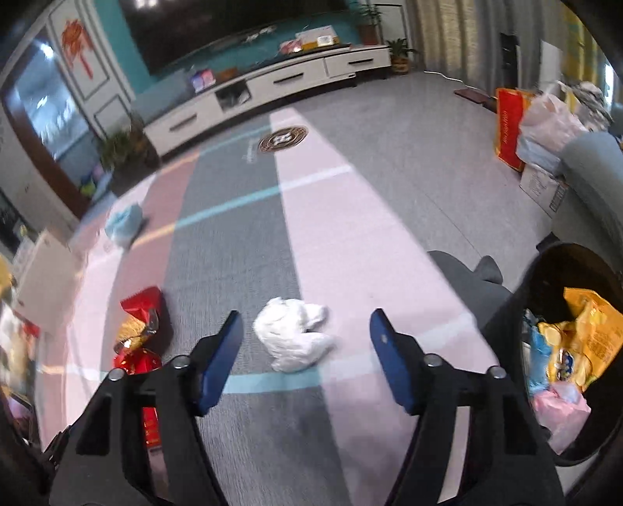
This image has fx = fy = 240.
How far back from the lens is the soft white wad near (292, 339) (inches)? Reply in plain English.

Seen from the camera, the soft white wad near (292, 339) lies at a depth of 6 inches.

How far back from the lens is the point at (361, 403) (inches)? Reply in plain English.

Seen from the camera, the point at (361, 403) lies at a depth of 5 inches.

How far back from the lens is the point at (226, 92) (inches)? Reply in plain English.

Seen from the camera, the point at (226, 92) lies at a depth of 55 inches.

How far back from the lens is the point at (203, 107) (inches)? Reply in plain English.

Seen from the camera, the point at (203, 107) lies at a depth of 54 inches.

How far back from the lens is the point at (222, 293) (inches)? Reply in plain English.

Seen from the camera, the point at (222, 293) lies at a depth of 8 inches.

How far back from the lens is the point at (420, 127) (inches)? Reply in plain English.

Seen from the camera, the point at (420, 127) lies at a depth of 41 inches.

